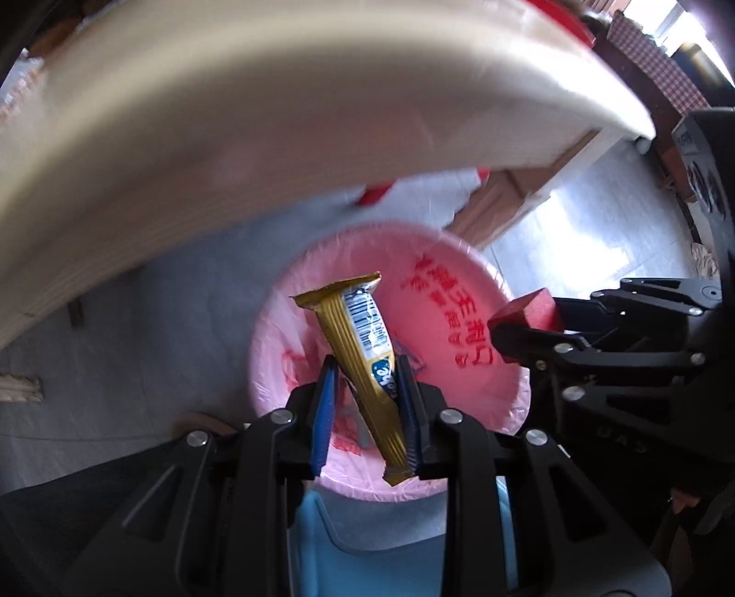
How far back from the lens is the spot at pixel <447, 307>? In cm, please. 35.0 cm
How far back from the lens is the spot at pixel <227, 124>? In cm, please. 6.4 cm
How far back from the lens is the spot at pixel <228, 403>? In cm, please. 44.6 cm
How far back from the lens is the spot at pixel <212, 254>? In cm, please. 50.4 cm
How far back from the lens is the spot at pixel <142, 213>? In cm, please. 7.5 cm
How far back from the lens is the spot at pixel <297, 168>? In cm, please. 9.4 cm
